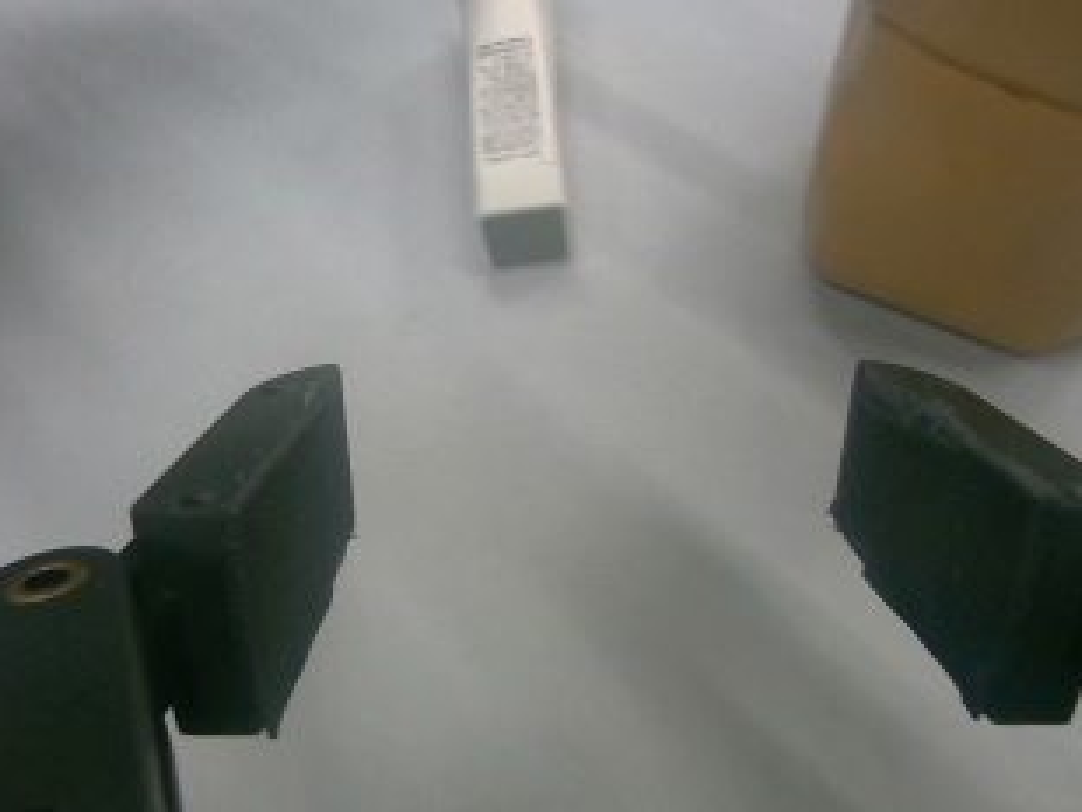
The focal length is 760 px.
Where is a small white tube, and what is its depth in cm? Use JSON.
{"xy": [509, 36], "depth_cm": 17.7}
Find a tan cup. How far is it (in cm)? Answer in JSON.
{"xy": [1055, 131], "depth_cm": 10.2}
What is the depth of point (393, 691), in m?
0.13
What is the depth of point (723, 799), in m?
0.12
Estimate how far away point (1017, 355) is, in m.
0.15
